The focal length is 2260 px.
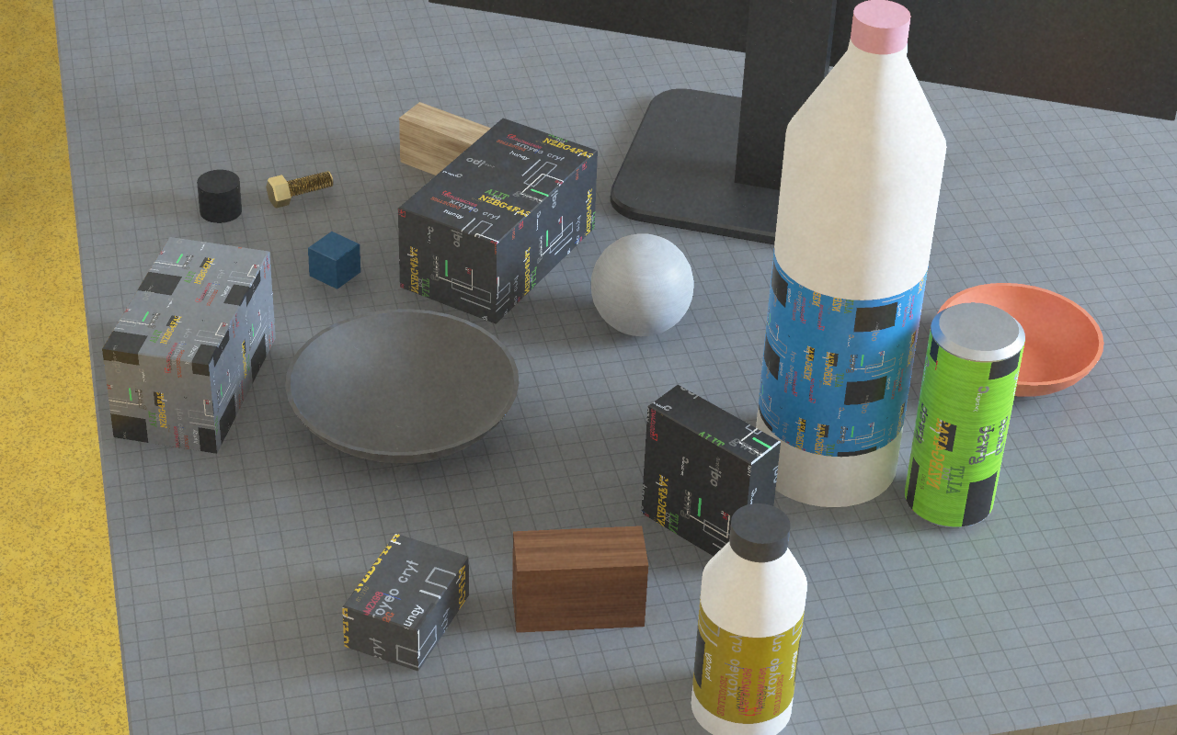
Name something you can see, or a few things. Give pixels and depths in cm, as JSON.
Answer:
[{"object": "block", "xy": [579, 579], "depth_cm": 124.1}, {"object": "cube", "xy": [334, 260], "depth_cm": 149.2}]

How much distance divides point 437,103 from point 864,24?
0.569 meters

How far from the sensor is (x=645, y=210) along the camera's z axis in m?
1.573

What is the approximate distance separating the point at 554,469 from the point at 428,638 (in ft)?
0.572

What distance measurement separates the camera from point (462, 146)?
1587mm

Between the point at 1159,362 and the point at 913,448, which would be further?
the point at 1159,362

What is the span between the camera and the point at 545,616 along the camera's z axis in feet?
4.122

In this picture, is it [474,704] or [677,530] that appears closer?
[474,704]

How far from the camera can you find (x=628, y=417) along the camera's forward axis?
141.2cm

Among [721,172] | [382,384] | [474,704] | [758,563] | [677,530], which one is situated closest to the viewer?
[758,563]

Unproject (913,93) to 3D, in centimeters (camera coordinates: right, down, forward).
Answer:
(17.4, -14.7, 120.9)

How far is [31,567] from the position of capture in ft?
8.317

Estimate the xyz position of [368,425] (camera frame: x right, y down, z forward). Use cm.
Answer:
(-13.5, 3.6, 139.2)

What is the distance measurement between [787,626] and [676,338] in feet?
1.170

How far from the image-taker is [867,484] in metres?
1.348

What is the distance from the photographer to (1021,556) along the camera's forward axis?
1324mm

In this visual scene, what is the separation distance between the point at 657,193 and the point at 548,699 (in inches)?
18.89

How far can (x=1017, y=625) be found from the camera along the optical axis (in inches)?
50.38
